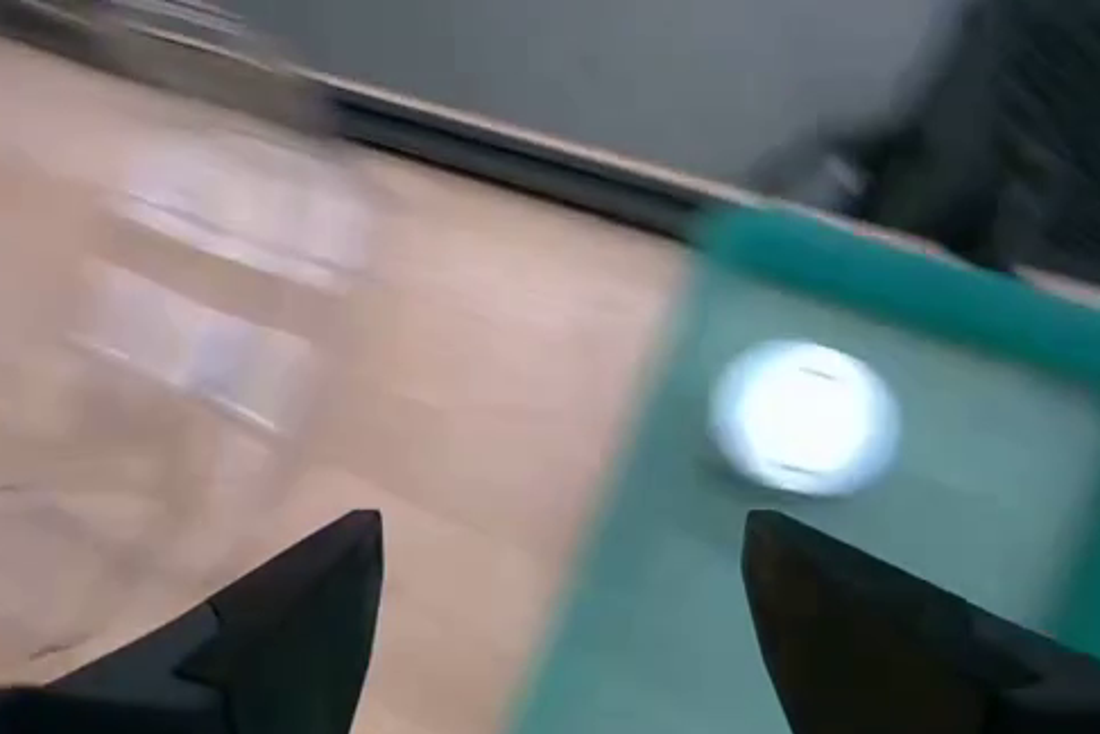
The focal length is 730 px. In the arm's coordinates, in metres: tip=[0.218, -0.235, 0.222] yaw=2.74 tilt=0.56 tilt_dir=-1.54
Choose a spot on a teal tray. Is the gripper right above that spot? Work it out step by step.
Teal tray: pixel (1037, 501)
Spot straight below the gripper: (650, 523)
Offset right in the picture ~ 0.155 m
Offset up in the picture ~ 0.008 m
Picture right, in the arm's axes = (cos(yaw), sin(yaw)) = (cos(2.74), sin(2.74)) = (-0.920, 0.391)
Picture up, in the arm's axes = (-sin(yaw), cos(yaw)) = (-0.391, -0.920)
Move = offset right * picture right + offset up * picture up = 0.155 * (-0.920, 0.391) + 0.008 * (-0.391, -0.920) = (-0.146, 0.053) m
Goal = tip + move = (0.218, -0.235) + (-0.146, 0.053) = (0.072, -0.182) m
Distance to move = sqrt((-0.146)**2 + 0.053**2) = 0.155 m
Lined up (within 0.02 m)? 0.155 >= 0.02, so no
